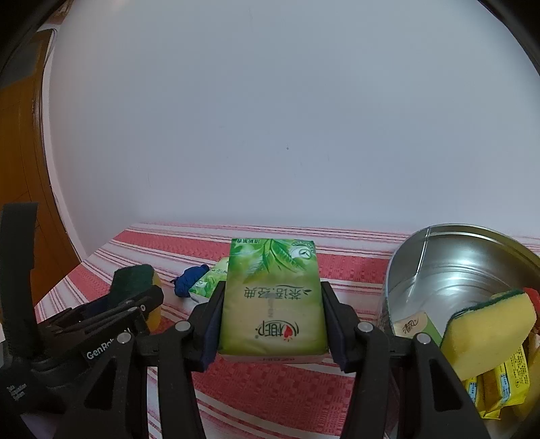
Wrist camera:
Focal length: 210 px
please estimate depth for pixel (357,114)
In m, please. 0.251 m or so.
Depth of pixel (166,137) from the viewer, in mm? It's 389 mm away.
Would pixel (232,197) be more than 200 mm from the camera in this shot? yep
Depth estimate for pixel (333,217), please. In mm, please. 348 mm from the camera.
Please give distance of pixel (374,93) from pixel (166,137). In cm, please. Looks like 41.3 cm.
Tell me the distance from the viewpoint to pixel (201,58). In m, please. Close to 0.274 m.
